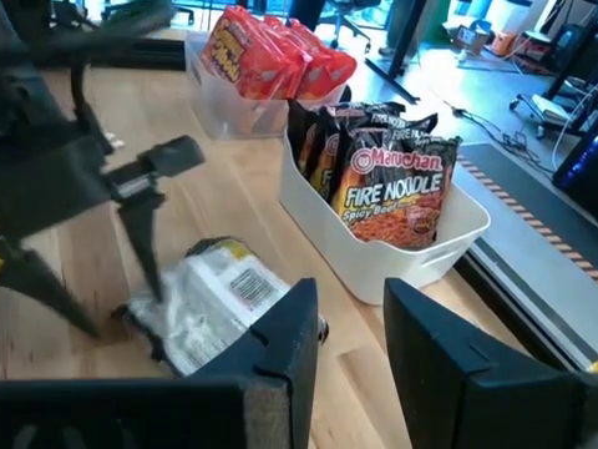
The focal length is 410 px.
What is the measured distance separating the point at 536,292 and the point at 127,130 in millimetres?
1850

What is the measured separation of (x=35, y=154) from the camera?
8.65 inches

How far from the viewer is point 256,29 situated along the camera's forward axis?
514 mm

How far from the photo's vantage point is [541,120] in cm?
334.3

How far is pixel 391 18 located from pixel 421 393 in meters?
4.053

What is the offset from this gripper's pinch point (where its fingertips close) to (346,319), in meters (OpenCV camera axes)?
(0.027, 0.065, 0.245)

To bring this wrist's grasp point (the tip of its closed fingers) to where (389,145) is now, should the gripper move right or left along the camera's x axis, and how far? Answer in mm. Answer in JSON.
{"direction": "right", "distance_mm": 70}

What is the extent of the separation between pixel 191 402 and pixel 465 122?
341.3cm

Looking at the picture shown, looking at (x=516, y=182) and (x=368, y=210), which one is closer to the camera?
(x=368, y=210)

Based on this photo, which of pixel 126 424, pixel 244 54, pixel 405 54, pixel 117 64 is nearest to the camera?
pixel 126 424

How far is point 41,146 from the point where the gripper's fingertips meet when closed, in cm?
20.1

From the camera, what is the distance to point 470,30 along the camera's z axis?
446.3cm

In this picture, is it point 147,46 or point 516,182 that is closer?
point 147,46

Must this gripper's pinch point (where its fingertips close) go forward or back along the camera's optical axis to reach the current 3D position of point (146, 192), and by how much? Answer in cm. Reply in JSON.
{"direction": "forward", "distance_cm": 15.9}

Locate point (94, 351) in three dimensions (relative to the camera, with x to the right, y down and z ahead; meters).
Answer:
(-0.141, 0.087, 0.285)

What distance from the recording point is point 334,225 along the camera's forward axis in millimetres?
370

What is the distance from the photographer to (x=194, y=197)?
0.429 meters

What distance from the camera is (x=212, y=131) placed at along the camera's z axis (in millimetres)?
517

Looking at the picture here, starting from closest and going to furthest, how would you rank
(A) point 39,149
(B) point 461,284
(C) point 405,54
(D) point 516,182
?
(A) point 39,149
(B) point 461,284
(D) point 516,182
(C) point 405,54

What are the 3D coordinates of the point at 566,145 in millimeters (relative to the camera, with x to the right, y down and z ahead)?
(2083, -617, 3040)

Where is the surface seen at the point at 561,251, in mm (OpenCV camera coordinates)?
(1377, 141, 2049)

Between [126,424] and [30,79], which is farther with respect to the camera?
[30,79]

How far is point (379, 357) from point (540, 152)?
10.613ft

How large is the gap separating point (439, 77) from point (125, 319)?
157.66 inches

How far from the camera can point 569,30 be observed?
4.666 metres

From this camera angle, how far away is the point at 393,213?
0.396 meters

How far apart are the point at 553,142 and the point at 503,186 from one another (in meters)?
1.175
